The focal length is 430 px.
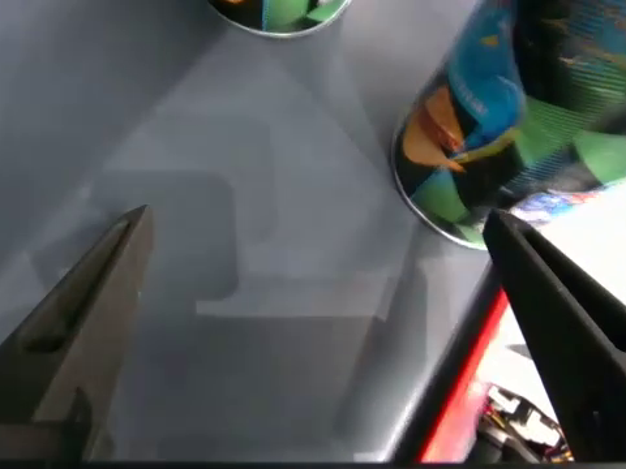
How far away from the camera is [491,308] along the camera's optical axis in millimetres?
154

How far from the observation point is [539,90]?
0.300 feet

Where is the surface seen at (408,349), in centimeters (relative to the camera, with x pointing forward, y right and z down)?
(14.3, 3.2, 3.8)

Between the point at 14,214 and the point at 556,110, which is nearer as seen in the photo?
the point at 556,110

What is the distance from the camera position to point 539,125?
0.317ft

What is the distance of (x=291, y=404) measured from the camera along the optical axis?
13.3 cm

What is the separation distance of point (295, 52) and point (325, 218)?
72mm

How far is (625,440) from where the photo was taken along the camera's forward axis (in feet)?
0.25

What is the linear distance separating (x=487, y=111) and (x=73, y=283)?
10.3 centimetres

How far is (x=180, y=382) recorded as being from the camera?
0.13 m

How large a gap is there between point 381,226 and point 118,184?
0.10 m

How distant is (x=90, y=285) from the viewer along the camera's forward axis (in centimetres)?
9.1

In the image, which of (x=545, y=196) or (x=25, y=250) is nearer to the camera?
(x=545, y=196)

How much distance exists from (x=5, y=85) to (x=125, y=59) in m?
0.05

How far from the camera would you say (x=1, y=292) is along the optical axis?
0.13 meters

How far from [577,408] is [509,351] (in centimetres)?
6.5

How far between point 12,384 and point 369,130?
0.455 ft

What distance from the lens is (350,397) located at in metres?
0.14

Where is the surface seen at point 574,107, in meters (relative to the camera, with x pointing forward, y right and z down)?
(0.088, 0.052, -0.025)

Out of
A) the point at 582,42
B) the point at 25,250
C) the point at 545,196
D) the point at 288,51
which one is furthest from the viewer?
the point at 288,51

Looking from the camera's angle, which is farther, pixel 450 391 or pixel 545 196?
pixel 450 391

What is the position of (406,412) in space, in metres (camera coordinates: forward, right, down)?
(0.138, 0.030, 0.057)

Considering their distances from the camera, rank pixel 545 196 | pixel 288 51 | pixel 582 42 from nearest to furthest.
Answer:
pixel 582 42, pixel 545 196, pixel 288 51
